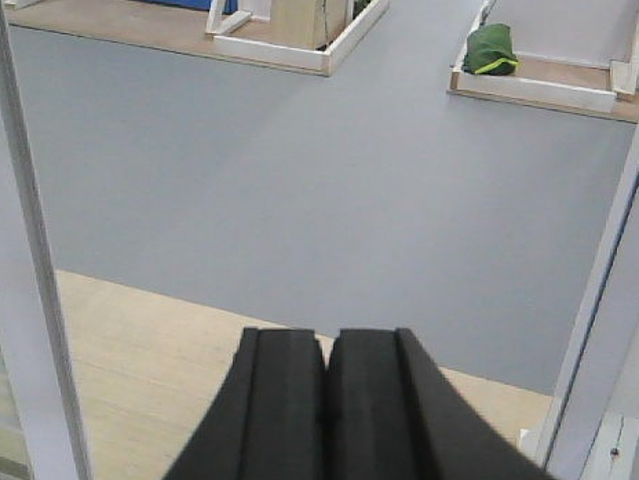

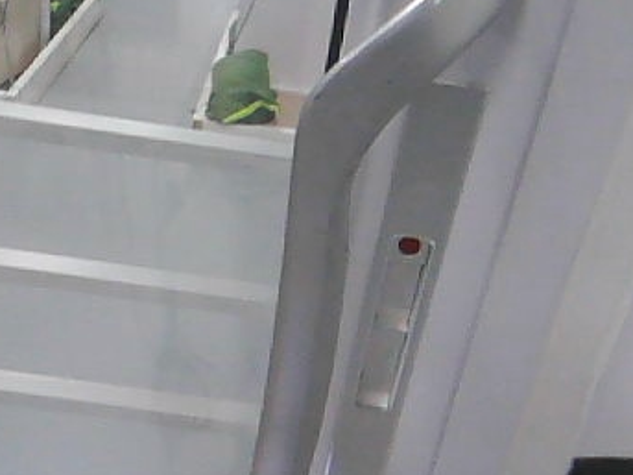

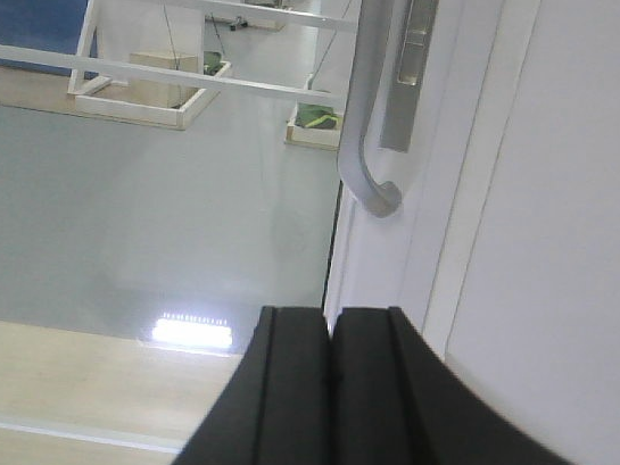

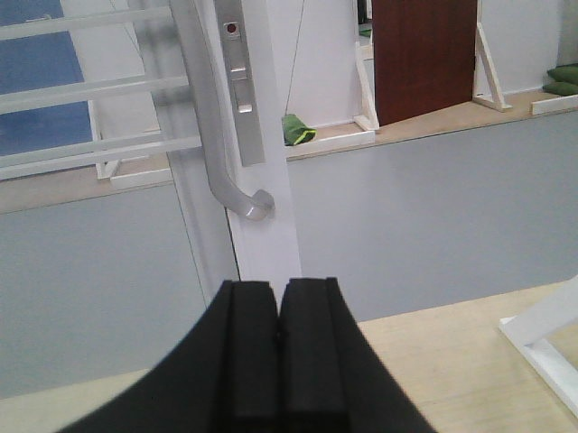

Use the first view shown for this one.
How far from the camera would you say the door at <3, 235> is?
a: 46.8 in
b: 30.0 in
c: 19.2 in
b
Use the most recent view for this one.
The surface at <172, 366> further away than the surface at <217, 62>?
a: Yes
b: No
b
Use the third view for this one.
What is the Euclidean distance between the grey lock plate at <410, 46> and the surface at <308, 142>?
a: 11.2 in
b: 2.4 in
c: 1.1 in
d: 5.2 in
d
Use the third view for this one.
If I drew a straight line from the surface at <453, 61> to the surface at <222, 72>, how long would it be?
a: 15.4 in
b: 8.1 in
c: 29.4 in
b
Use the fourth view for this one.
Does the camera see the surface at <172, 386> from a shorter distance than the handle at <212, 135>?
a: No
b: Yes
b
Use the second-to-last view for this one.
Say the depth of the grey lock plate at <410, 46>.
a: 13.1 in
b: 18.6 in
b
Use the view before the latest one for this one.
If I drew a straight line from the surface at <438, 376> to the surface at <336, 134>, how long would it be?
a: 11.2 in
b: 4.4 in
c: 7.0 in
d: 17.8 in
d
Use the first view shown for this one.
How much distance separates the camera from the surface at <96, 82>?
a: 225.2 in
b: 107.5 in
b
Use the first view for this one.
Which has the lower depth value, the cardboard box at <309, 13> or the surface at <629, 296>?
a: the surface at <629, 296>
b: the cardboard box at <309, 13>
a
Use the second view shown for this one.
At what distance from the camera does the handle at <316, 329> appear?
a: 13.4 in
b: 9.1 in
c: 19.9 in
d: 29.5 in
a
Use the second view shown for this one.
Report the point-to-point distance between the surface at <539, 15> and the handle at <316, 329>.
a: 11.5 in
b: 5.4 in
b
